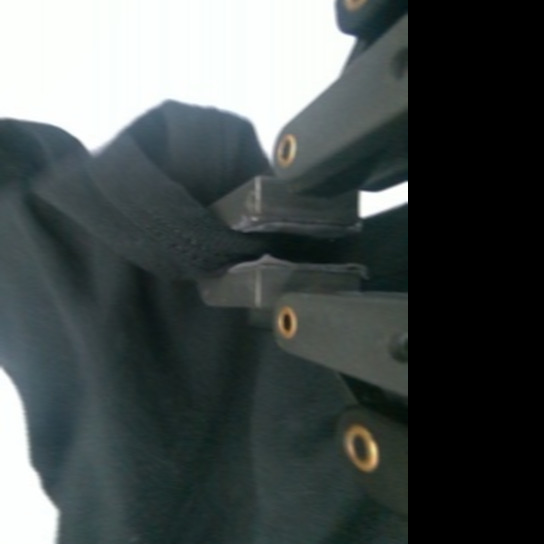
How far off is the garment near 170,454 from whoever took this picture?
15.2 centimetres
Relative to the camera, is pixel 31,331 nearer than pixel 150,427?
Nope
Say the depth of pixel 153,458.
15.0 centimetres
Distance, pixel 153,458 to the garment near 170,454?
0.7 centimetres
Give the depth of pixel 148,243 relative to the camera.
9.8 centimetres
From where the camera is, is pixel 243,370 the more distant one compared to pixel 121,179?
Yep
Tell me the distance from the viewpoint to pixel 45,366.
17.3 centimetres
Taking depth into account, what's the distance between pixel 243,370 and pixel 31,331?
10.2 centimetres
